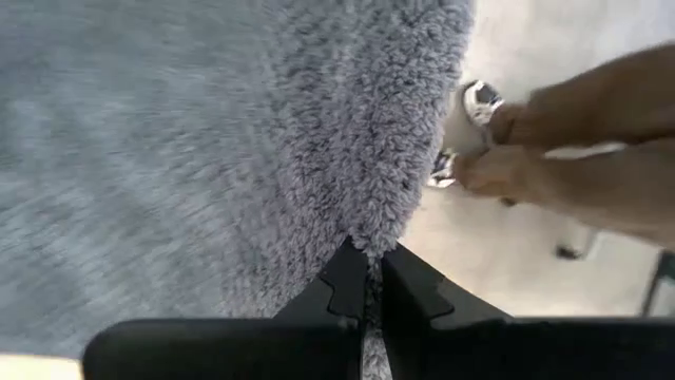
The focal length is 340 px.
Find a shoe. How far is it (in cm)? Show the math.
Pixel: (483, 100)
Opposite edges: (467, 117), (491, 87)
Apparent size = √((491 - 467)² + (117 - 87)²) = 38 px
Actual size ≈ 2.8 cm
Depth = focal length · actual size / apparent size = 340 · 2.8 / 38 = 25.1 cm
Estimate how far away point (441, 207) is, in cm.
26.7
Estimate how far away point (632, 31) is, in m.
0.290
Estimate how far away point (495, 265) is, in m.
0.292
